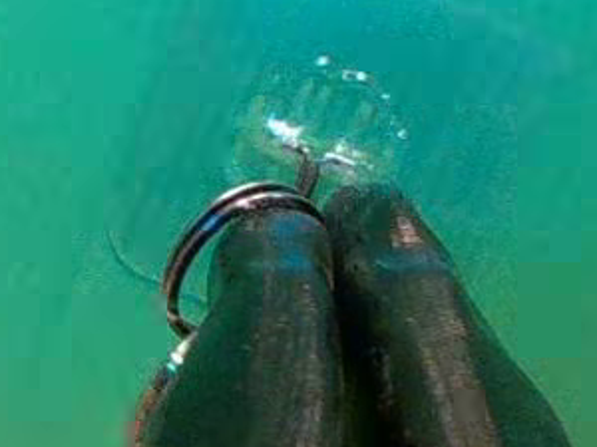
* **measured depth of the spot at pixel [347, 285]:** 8.1cm
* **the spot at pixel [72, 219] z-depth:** 13.5cm
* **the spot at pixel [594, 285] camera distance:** 13.1cm
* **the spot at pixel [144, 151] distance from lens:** 13.1cm
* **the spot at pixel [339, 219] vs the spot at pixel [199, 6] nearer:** the spot at pixel [339, 219]
